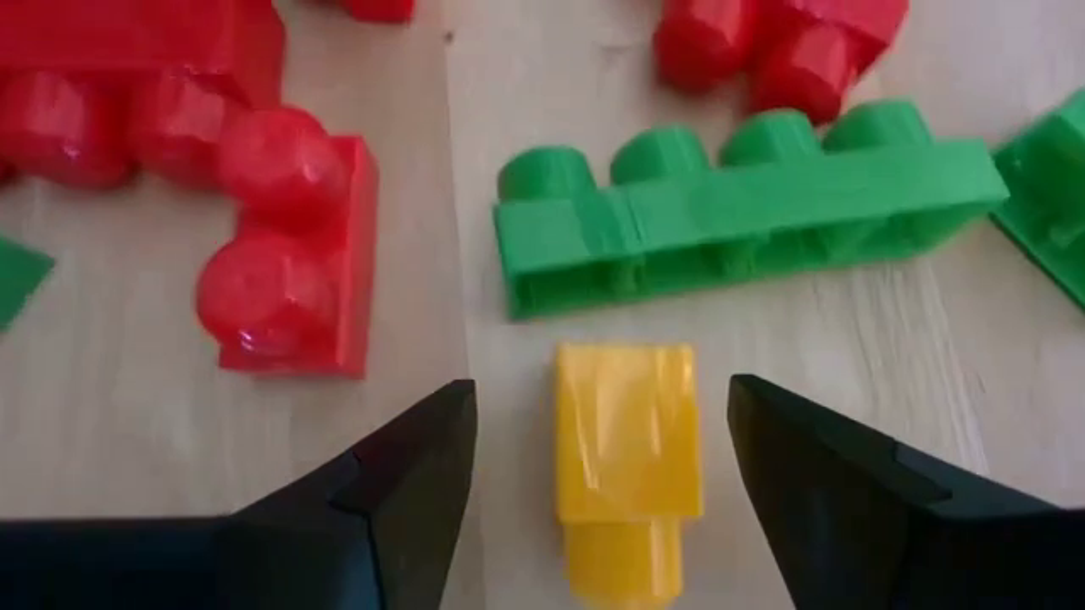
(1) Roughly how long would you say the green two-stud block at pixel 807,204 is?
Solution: 125 mm
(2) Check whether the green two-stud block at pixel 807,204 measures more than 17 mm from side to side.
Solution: Yes
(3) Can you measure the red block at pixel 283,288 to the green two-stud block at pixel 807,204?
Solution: 120 mm
